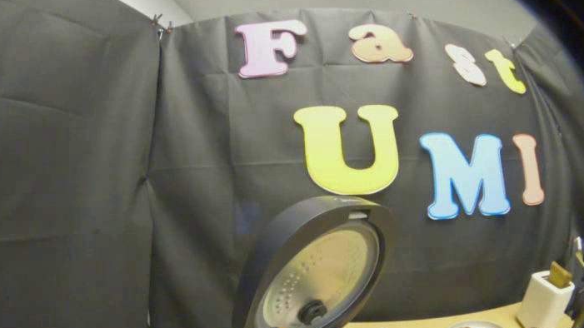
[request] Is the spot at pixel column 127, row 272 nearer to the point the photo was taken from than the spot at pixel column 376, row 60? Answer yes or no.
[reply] Yes.
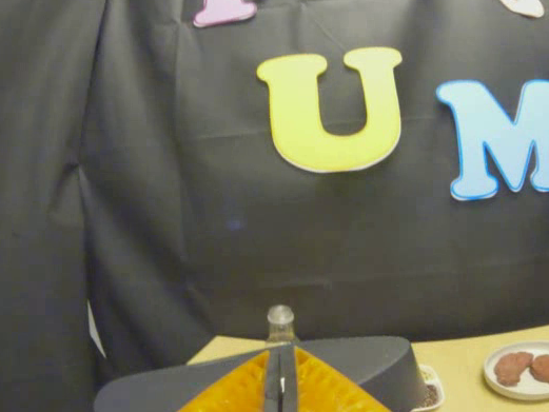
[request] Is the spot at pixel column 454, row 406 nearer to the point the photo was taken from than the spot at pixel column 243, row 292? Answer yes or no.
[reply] Yes.
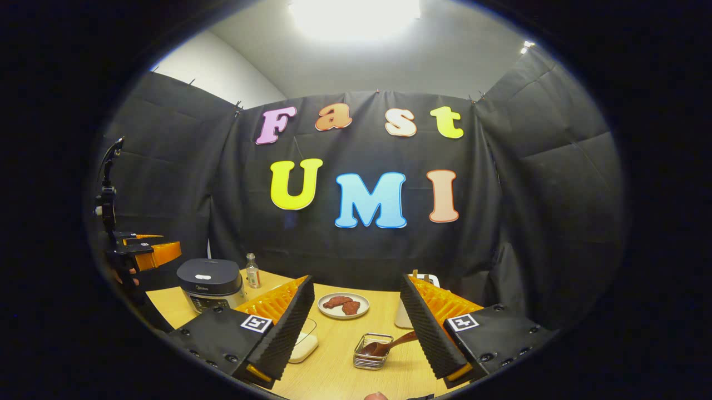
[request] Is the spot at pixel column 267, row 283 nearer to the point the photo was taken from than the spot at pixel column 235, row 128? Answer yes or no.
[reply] Yes.
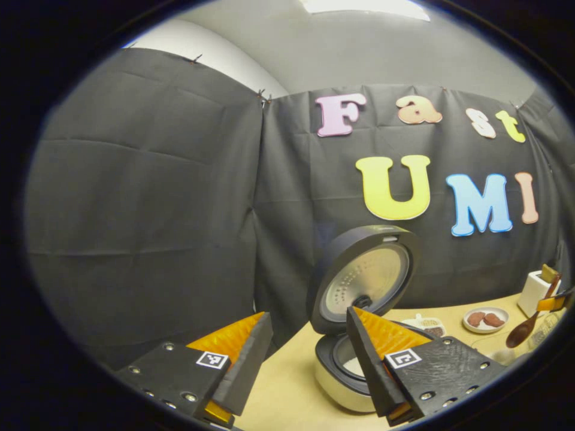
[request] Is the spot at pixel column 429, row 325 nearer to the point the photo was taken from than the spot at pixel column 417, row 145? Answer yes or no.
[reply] Yes.
